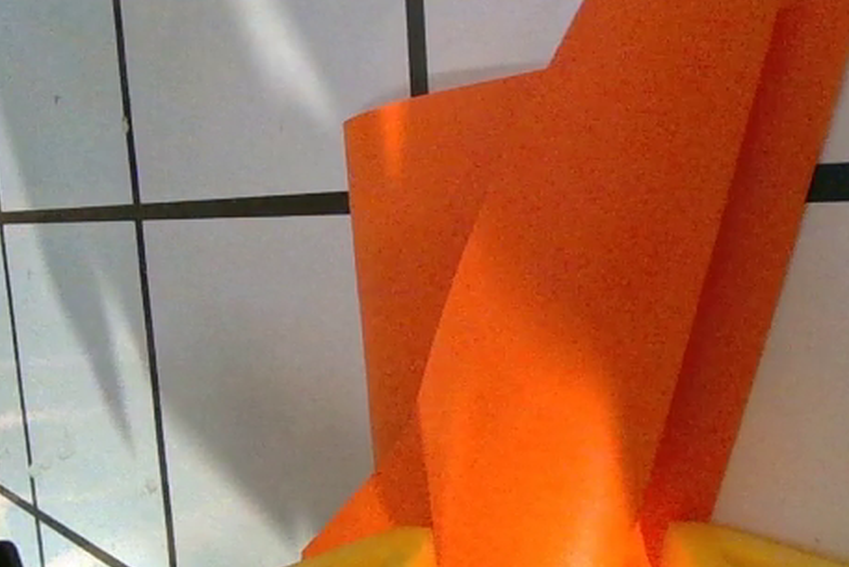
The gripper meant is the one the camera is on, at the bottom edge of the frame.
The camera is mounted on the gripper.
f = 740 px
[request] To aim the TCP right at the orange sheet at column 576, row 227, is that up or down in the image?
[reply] up
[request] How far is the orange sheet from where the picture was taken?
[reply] about 3.1 inches
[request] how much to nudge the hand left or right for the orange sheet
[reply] right by 0.1 inches
